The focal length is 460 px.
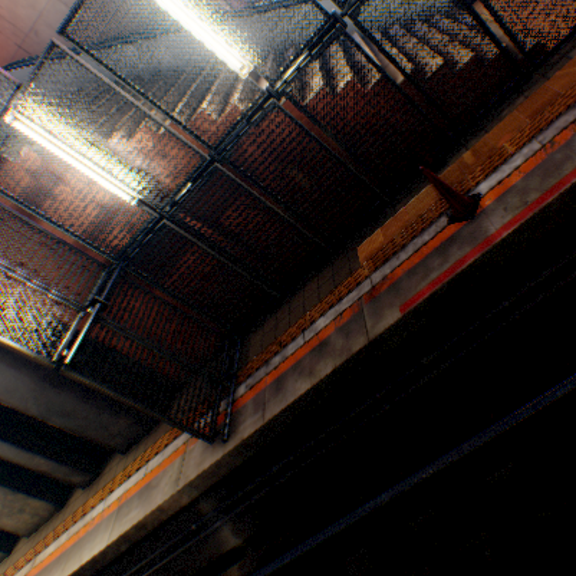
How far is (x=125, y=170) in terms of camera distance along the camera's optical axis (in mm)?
6663

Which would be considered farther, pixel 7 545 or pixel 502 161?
pixel 7 545

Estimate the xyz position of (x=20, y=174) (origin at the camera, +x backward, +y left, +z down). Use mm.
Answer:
(-7035, 3914, -1738)

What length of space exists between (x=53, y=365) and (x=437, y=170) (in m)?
5.77

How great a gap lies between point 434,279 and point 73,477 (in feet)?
29.9

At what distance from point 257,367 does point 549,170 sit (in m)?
5.11

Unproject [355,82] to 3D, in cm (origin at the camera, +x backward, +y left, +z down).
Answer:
(-603, -96, -289)

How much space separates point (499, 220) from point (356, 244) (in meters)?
2.61

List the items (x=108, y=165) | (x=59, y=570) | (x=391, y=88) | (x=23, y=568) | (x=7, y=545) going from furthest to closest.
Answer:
(x=7, y=545), (x=23, y=568), (x=59, y=570), (x=108, y=165), (x=391, y=88)

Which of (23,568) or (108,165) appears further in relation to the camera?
(23,568)

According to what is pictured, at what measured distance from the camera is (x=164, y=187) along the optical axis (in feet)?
23.4

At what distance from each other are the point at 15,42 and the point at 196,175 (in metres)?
11.0

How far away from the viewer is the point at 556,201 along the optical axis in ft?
14.7

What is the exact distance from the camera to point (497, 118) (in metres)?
5.90

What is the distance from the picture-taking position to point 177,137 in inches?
249

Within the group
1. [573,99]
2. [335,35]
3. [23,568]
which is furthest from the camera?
[23,568]

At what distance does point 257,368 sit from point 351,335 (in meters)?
2.11

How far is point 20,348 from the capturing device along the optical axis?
614 cm

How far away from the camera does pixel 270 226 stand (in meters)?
7.21

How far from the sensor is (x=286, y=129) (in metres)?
6.48

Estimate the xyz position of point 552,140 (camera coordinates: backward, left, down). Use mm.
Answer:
(-4862, -3073, -1713)

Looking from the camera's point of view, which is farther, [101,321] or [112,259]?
[112,259]

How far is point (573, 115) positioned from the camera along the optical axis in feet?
15.6
